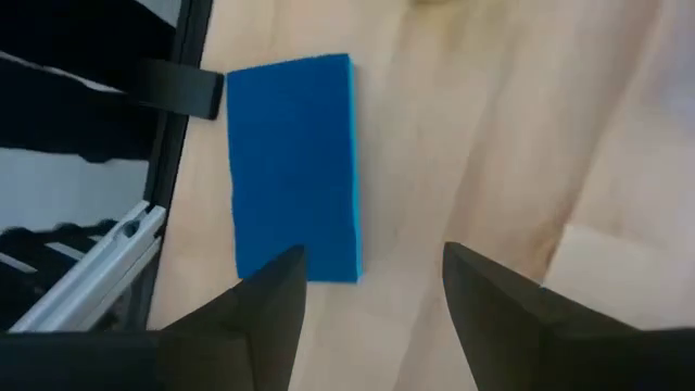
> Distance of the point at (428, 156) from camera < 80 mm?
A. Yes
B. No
B
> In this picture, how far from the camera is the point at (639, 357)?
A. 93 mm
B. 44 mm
B
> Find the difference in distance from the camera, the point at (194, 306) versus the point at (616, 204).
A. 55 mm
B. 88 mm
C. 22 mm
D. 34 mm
A
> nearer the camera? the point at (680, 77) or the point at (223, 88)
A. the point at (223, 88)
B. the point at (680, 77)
B
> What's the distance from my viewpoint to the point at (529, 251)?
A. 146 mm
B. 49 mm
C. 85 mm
A
